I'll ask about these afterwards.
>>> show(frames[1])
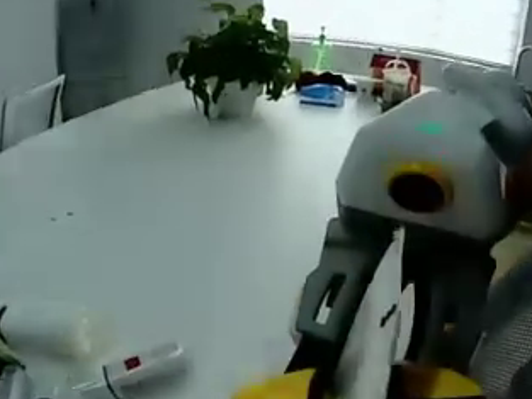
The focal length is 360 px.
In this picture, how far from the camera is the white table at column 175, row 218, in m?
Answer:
0.561 meters
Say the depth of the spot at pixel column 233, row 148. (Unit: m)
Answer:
0.820 meters
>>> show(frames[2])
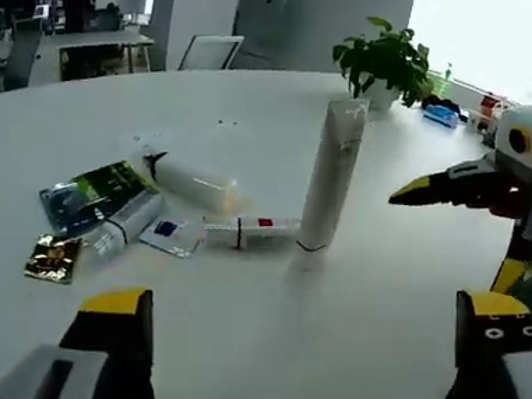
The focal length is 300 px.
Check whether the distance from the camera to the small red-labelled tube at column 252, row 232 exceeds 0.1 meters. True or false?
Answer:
true
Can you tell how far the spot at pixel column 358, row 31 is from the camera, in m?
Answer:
2.372 meters
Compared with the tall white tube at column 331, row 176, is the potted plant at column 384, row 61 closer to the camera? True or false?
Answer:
false
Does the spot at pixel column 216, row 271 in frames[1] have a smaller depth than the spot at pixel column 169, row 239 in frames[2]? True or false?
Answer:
false
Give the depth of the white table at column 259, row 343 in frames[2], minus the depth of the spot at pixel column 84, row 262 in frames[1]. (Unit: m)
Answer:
-0.225 meters
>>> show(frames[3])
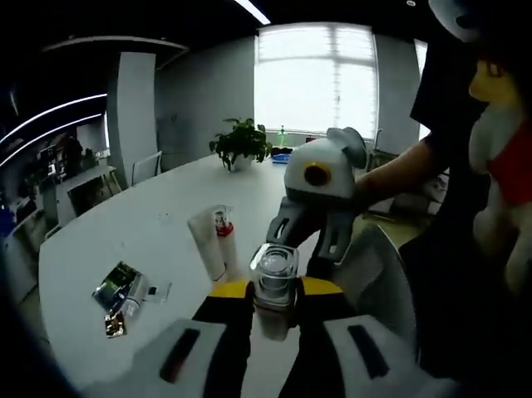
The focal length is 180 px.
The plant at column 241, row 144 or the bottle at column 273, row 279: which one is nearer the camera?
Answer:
the bottle
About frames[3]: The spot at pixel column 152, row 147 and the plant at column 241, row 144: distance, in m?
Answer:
2.455 meters
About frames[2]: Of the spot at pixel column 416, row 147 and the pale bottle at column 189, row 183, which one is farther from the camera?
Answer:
the spot at pixel column 416, row 147
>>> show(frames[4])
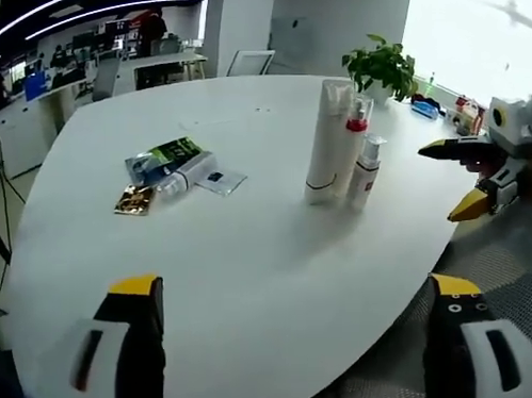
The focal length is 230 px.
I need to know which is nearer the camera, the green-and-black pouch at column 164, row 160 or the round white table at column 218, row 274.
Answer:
the round white table
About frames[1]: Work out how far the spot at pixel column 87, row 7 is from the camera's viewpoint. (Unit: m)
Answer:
2.862 meters
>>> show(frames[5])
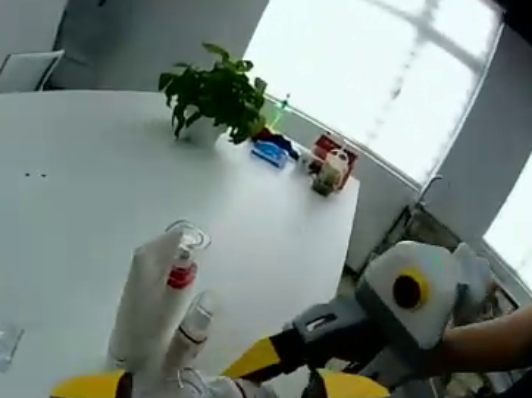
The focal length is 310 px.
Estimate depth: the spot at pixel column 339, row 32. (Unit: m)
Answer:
2.185 meters
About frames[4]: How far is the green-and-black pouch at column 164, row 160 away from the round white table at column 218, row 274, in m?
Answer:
0.271 meters
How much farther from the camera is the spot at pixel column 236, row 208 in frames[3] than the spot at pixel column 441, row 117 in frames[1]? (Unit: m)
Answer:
0.545 meters
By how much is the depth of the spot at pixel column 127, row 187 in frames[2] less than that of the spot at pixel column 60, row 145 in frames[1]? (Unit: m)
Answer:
0.512 meters
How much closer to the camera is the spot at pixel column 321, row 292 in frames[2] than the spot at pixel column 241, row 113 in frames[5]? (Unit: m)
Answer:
0.660 meters
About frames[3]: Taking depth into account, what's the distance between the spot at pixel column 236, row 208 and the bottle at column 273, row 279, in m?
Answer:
0.580 meters
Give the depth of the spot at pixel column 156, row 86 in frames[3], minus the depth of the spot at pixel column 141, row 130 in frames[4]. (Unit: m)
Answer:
2.241 meters
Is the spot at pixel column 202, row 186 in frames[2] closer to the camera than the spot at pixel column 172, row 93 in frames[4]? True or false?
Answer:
true
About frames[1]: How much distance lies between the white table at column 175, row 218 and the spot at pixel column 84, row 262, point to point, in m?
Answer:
0.166 meters
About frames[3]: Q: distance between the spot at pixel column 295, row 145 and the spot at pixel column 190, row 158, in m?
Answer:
2.042 meters
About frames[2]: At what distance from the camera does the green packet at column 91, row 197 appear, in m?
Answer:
0.350 meters
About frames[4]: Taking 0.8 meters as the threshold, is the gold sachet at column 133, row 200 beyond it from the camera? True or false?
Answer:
false
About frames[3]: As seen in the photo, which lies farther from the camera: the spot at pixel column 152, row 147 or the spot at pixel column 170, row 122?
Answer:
the spot at pixel column 170, row 122
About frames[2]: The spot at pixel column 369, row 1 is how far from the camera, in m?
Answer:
2.176 meters
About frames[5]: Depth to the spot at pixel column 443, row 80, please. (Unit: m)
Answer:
2.029 meters
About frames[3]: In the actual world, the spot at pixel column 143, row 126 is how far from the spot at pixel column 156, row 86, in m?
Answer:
1.589 meters
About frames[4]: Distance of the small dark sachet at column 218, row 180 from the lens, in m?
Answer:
0.374 meters
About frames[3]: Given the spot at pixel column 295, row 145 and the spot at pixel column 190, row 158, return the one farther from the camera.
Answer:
the spot at pixel column 190, row 158
